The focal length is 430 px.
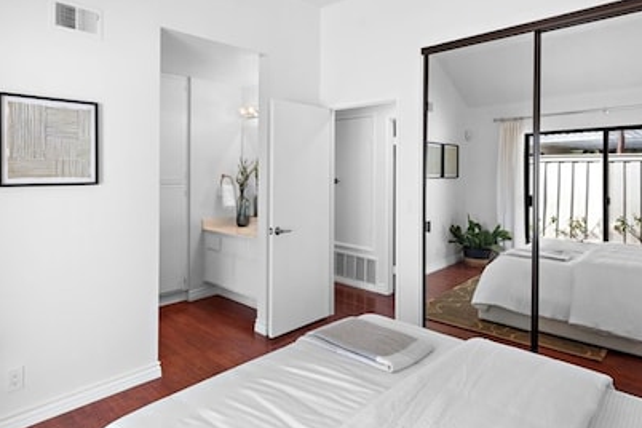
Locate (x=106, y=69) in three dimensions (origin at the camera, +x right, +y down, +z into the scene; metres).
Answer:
(-1.30, -0.87, 2.44)

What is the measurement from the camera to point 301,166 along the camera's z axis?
12.1 ft

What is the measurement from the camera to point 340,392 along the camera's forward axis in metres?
1.71

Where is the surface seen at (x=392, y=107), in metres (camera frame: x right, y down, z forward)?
(0.74, -1.14, 4.56)

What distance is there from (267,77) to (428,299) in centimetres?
217

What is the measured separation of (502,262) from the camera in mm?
3102

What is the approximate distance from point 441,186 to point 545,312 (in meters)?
1.05

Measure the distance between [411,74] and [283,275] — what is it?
1912 mm

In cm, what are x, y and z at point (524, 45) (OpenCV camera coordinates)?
(132, -112, 284)

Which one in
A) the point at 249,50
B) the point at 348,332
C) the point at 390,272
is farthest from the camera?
the point at 390,272

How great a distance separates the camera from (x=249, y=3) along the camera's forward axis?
10.6 feet

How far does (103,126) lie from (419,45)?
233 cm

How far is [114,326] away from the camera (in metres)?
2.67

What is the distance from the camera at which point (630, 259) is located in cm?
264

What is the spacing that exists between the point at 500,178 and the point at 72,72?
9.21 feet

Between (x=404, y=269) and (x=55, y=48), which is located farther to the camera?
(x=404, y=269)

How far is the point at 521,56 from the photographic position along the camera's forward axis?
2.87 meters

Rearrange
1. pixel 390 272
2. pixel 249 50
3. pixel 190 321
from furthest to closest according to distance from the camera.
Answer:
pixel 390 272 > pixel 190 321 > pixel 249 50

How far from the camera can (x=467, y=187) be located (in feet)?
10.7

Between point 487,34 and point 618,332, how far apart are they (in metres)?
2.01

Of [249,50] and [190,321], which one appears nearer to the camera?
[249,50]

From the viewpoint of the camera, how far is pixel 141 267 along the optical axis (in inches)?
109

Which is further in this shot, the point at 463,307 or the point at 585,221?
the point at 463,307
